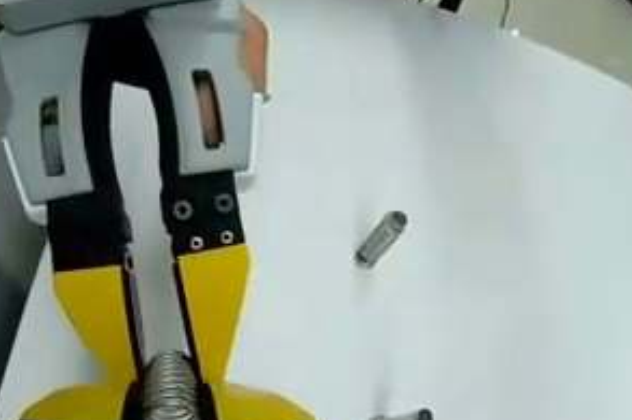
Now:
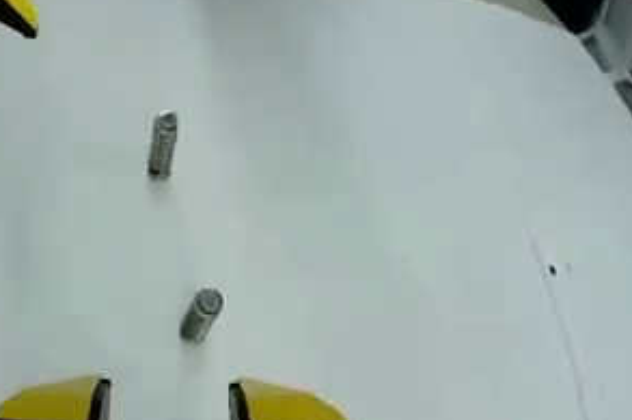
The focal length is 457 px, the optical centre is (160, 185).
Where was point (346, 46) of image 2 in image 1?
[536, 140]
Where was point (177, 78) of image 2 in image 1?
[388, 156]
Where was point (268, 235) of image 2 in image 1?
[452, 342]
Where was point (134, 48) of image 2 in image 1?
[348, 112]
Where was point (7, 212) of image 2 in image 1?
hidden
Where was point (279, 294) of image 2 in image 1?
[449, 402]
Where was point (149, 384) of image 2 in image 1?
out of view
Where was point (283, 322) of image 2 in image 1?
out of view
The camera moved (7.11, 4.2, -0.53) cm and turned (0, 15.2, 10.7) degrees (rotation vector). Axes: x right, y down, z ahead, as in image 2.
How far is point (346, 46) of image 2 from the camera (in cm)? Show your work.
In image 1: (536, 140)
Lens distortion: too large to triangulate
Depth ≈ 45.0 cm
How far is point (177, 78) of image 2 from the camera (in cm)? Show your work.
In image 1: (388, 156)
Lens distortion: too large to triangulate
Depth ≈ 39.0 cm
